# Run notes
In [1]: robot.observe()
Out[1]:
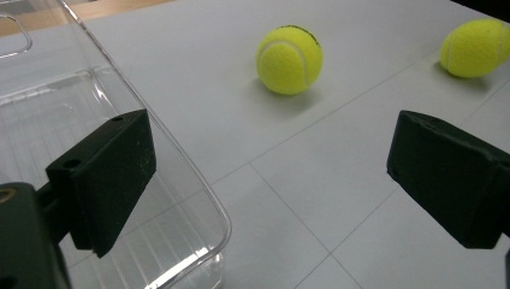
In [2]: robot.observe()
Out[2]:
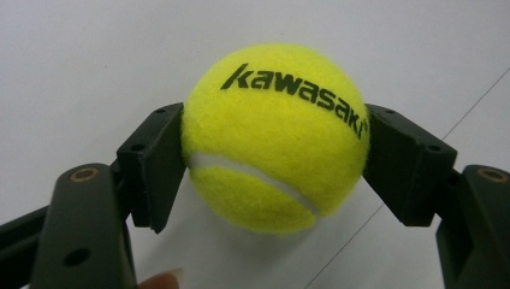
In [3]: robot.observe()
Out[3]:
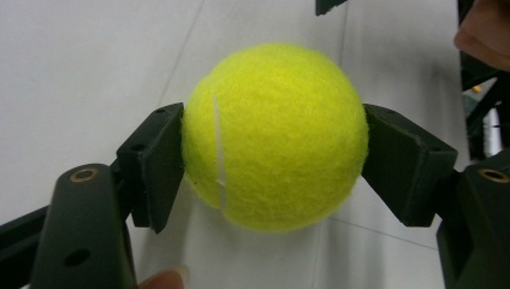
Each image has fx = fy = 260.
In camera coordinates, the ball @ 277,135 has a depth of 7.0 cm.
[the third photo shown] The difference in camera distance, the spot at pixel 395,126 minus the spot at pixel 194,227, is -3.1 cm.
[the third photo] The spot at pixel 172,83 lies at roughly 13.2 cm from the camera.
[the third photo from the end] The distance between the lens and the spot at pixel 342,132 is 25.0 cm.
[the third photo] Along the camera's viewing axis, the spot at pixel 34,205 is 9.8 cm out.
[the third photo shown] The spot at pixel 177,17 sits 14.6 cm from the camera.
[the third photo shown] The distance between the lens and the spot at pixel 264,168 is 7.3 cm.
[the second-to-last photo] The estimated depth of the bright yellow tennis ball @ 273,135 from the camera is 7.6 cm.
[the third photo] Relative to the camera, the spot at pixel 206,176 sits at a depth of 8.1 cm.
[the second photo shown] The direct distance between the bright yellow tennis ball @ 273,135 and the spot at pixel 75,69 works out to 11.4 cm.
